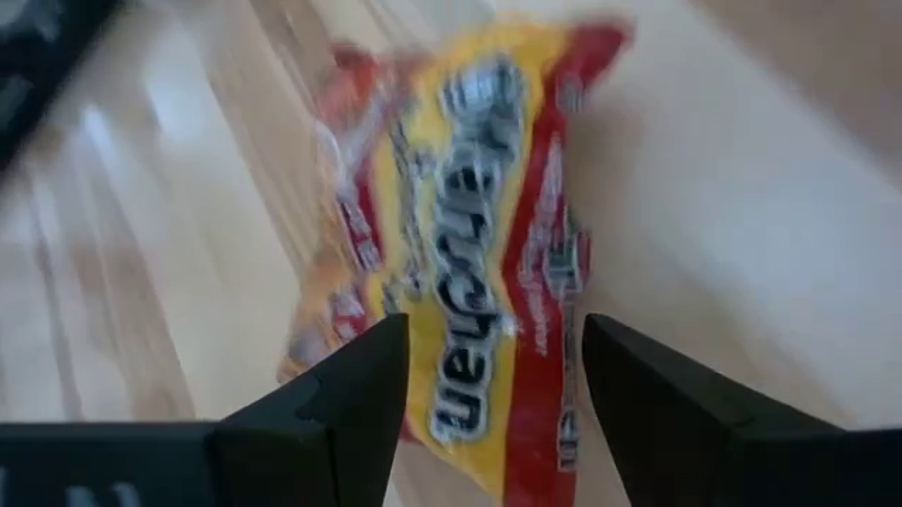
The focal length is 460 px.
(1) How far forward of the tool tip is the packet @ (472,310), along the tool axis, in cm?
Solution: Roughly 0.7 cm ahead of the tips.
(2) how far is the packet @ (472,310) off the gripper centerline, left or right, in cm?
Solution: 0.6 cm to the left, roughly.
